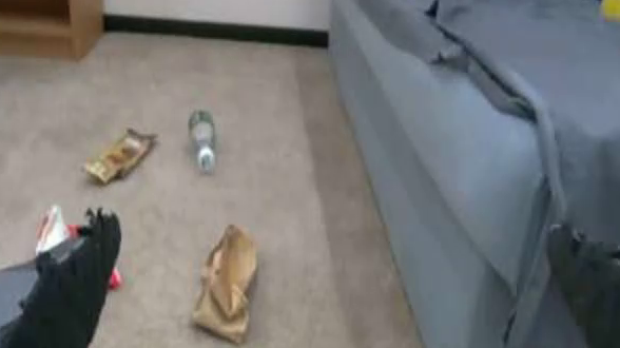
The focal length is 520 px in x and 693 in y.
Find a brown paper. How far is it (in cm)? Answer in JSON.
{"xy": [228, 285], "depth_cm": 75.4}
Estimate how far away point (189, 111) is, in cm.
135.9
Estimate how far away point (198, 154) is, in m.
1.107
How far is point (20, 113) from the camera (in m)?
1.252
